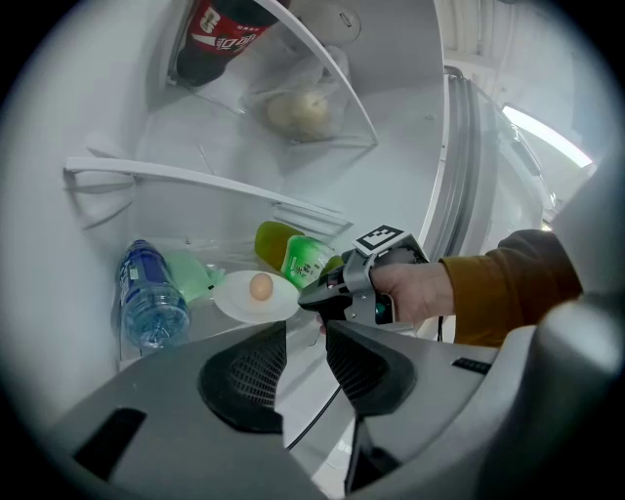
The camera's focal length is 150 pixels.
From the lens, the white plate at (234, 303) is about 8.0 in away.
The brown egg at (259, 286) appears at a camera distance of 9.3 in.
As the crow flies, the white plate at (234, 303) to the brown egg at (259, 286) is 1.9 in.
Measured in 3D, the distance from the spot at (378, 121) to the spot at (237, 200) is 16.8 in.
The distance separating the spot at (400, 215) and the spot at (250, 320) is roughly 13.2 in.
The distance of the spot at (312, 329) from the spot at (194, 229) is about 15.2 in.
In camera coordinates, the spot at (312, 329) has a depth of 12.5 in.
